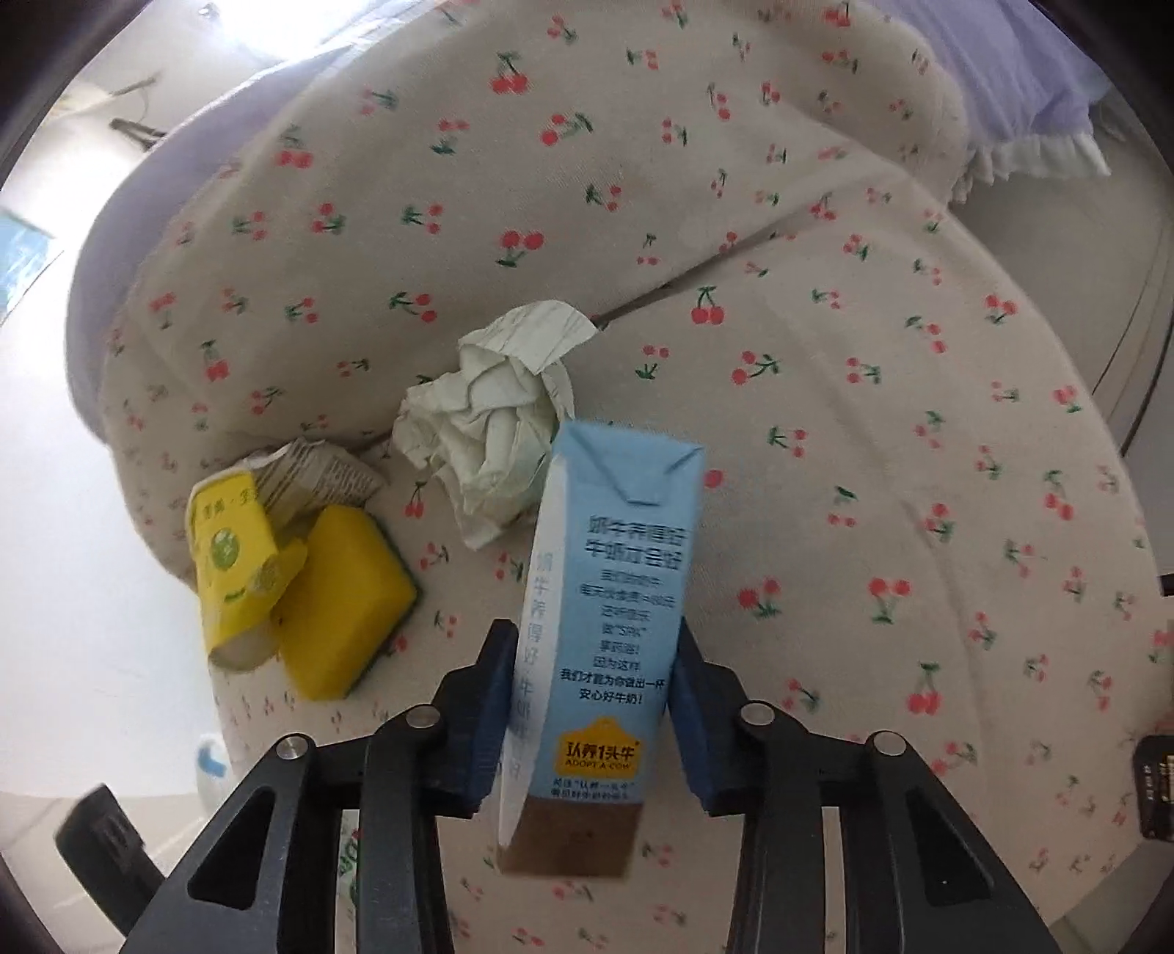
Q: If a printed copy of the photo were rotated by 180 degrees once, where would the yellow sponge be, right or left?
a. left b. right
A: b.
Q: To back away from the yellow sponge, should the gripper move toward the right or left side of the image?
a. right b. left
A: a.
Q: On a centred gripper, which side is a bumper pad against the cherry-print cloth near column 923, row 555 least needed, right or left?
a. left b. right
A: a.
